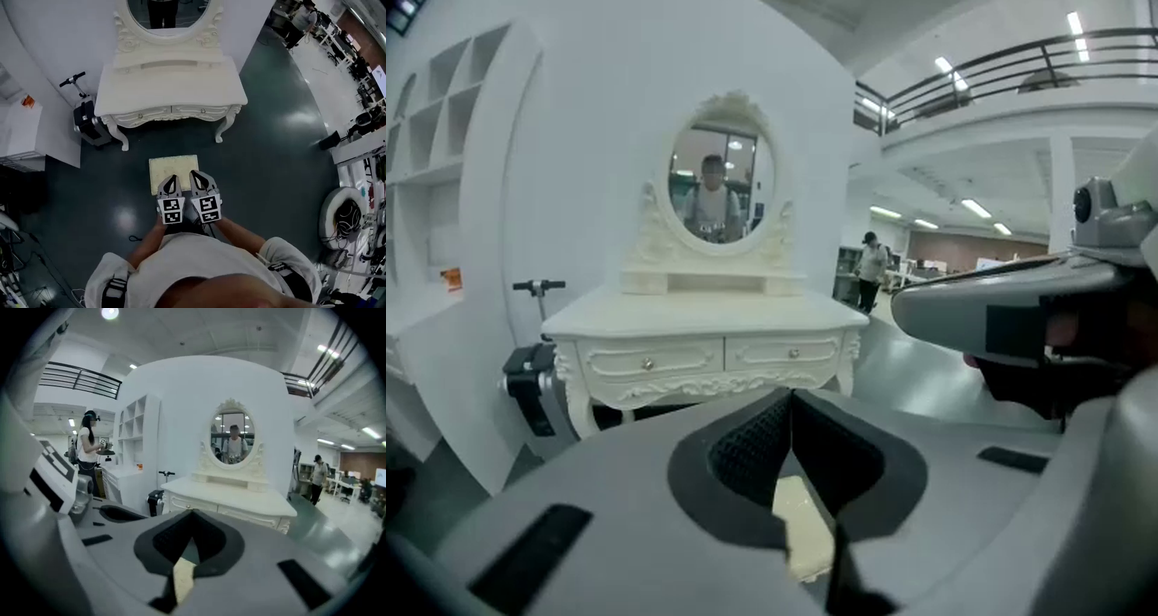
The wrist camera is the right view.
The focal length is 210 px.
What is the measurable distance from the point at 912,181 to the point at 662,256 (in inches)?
175.11

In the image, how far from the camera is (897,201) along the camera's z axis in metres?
4.229

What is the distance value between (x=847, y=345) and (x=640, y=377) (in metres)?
0.655

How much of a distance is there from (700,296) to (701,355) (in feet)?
0.894

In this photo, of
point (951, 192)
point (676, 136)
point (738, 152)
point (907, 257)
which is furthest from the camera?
point (907, 257)

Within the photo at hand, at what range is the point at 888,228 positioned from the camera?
4768 millimetres

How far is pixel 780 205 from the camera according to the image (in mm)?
867

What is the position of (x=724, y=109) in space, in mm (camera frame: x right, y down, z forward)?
(-213, -801, 647)

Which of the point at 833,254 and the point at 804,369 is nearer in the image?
the point at 804,369

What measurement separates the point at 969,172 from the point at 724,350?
452.5 cm

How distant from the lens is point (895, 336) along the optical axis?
2670mm

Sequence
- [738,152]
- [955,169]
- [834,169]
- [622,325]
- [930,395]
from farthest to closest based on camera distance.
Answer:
[955,169] → [930,395] → [834,169] → [738,152] → [622,325]

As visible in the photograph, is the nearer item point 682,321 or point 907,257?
point 682,321

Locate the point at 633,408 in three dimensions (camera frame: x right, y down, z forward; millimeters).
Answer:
(-392, 288, 527)

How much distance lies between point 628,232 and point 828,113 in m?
1.101

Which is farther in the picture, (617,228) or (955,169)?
(955,169)

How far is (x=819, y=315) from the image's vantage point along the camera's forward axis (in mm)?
694

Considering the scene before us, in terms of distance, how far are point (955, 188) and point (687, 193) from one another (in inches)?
200.28

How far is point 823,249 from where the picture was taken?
1041 mm

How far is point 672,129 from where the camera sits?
0.622 meters

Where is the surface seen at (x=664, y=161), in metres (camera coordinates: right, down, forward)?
(-0.426, -0.549, 0.660)

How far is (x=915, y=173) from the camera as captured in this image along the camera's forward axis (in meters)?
2.936

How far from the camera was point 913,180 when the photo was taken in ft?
9.871
